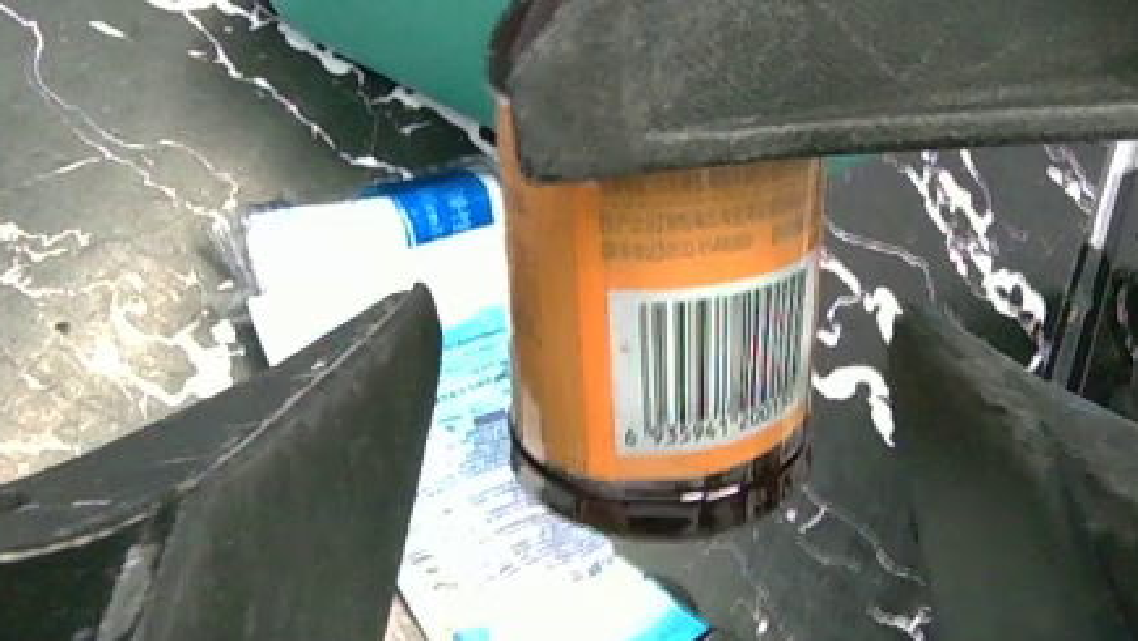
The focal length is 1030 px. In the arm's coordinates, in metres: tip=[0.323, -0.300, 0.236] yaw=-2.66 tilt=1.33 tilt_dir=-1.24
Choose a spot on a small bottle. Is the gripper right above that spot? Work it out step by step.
Small bottle: pixel (663, 291)
Going straight down, the gripper lands at: (656, 325)
Offset right in the picture ≈ -0.014 m
Offset up in the picture ≈ -0.005 m, ignoring height (the point only appears above the landing spot because of the viewpoint)
Picture right, in the arm's axes = (cos(yaw), sin(yaw)) = (cos(-2.66), sin(-2.66)) = (-0.886, -0.463)
Picture up, in the arm's axes = (-sin(yaw), cos(yaw)) = (0.463, -0.886)
Move = offset right × picture right + offset up × picture up = -0.014 × (-0.886, -0.463) + (-0.005) × (0.463, -0.886) = (0.010, 0.011) m
Goal = tip + move = (0.323, -0.300) + (0.010, 0.011) = (0.333, -0.289) m
Length of the move = √(0.010² + 0.011²) = 0.015 m
Lined up (within 0.02 m)? 0.015 < 0.02, so yes
